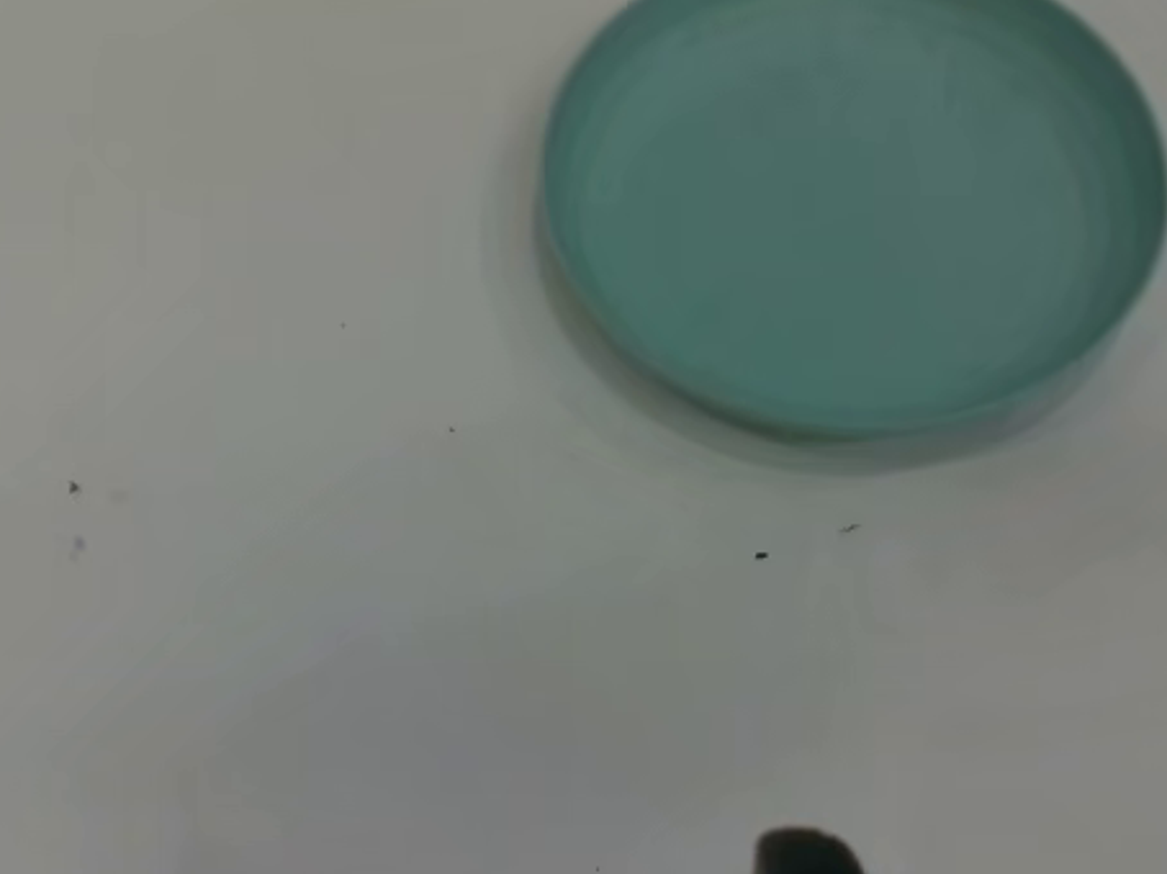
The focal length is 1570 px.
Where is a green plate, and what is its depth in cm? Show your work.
Position in the image: (857, 186)
Opposite edges: (543, 191), (1165, 191)
Span in pixels = 1165 − 543 = 622 px
Physical span ≈ 19.9 cm
Depth = focal length × physical span ÷ span in pixels = 1570 × 19.9 ÷ 622 = 50.2 cm
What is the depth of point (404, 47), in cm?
56.5
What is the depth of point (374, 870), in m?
0.43
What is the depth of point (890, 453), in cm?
48.8
